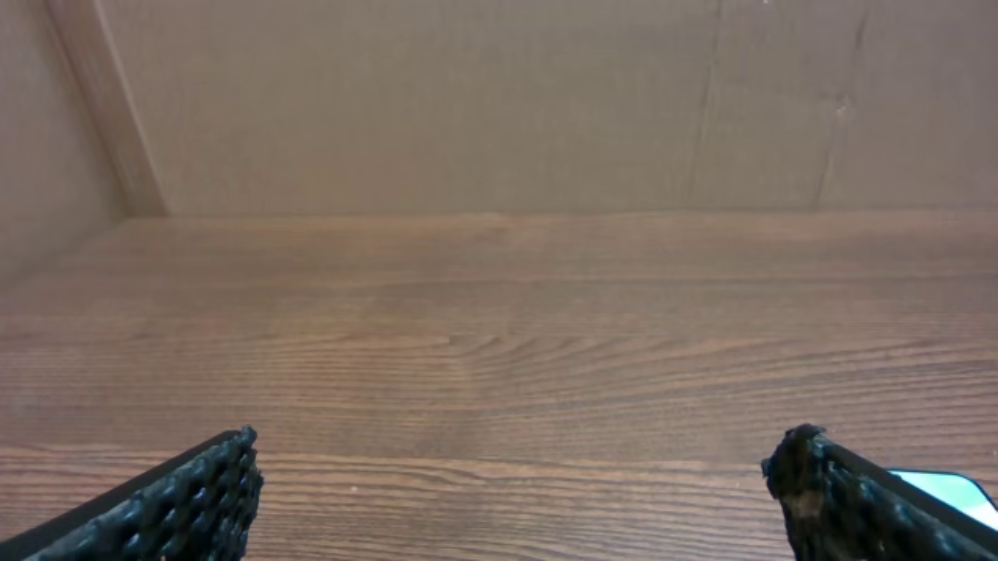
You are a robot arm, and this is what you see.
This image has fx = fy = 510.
Prompt: Estimate the sideways and vertical offset of the phone at (947, 485) from the gripper's line of sight. Use centimeters. Tell me briefly.
Response: Slide 23.6cm to the right and 14.0cm down.

Prompt: how far ahead of the gripper tips is the phone at (947, 485) along its axis
Use centimeters. Tell me briefly.
Response: 12.0cm.

